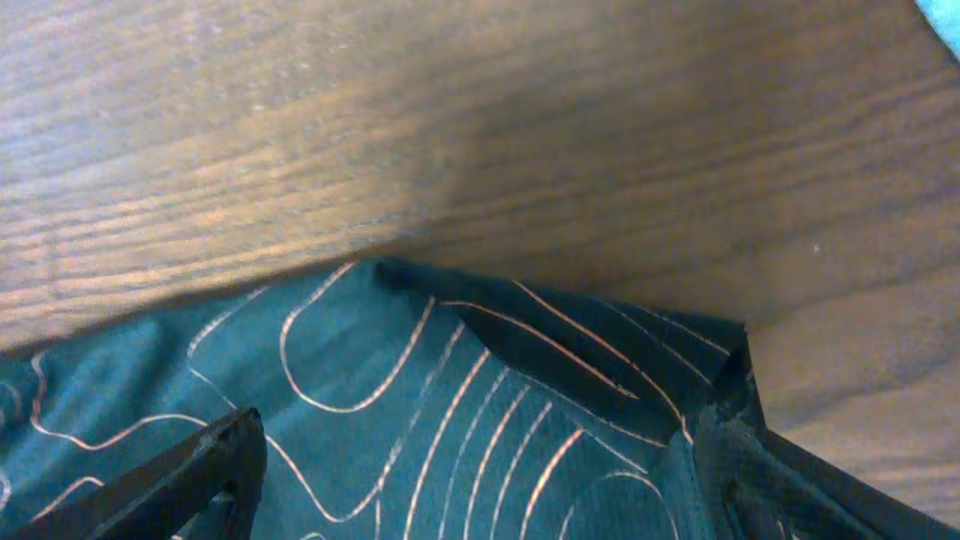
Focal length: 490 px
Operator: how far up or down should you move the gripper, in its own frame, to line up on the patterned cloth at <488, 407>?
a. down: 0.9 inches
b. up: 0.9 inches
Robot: a. down: 0.9 inches
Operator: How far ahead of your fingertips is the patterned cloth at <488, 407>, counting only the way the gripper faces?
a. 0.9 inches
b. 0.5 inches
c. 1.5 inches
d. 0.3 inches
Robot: c. 1.5 inches
